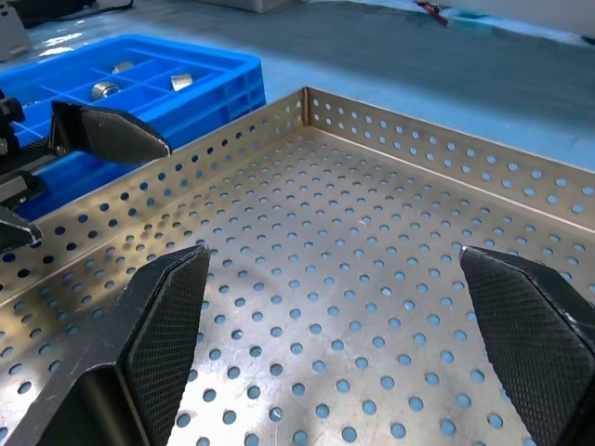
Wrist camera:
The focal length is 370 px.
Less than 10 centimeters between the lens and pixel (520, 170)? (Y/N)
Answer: N
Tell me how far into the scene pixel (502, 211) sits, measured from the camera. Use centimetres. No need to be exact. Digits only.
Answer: 25
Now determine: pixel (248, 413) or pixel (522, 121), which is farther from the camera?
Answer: pixel (522, 121)
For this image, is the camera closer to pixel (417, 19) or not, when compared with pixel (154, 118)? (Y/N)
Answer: N
